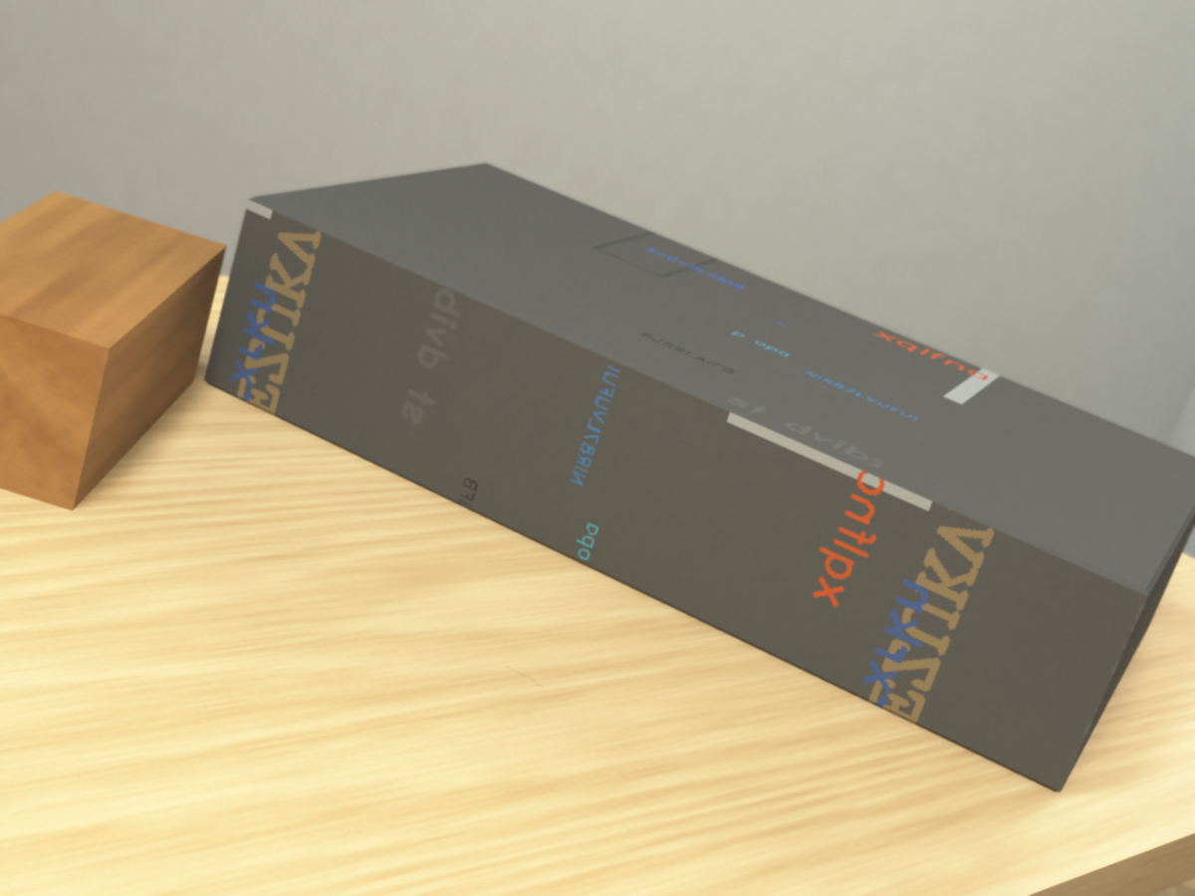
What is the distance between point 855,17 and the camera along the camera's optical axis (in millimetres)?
3987

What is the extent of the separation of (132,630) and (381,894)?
5.9cm

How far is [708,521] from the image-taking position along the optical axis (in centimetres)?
30.7

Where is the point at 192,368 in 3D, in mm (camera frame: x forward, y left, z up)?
(337, 71, 14)

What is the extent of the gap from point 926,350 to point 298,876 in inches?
7.74

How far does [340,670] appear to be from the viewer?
0.857 ft

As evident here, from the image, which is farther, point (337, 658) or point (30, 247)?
point (30, 247)

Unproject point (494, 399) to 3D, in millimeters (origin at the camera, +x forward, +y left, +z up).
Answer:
(318, 17, 8)

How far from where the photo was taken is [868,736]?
29.2 cm

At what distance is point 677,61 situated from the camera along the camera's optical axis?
3870mm

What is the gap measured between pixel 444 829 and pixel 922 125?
4072 millimetres

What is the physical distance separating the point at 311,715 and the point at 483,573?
0.199 feet

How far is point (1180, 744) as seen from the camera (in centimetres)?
32.5

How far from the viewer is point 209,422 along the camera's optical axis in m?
0.327

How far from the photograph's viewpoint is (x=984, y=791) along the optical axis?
11.26 inches

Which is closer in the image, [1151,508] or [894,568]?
[894,568]

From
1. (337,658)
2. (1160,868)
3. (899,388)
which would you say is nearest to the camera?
(337,658)

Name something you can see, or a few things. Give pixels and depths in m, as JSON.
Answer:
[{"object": "block", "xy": [93, 338], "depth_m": 0.273}]
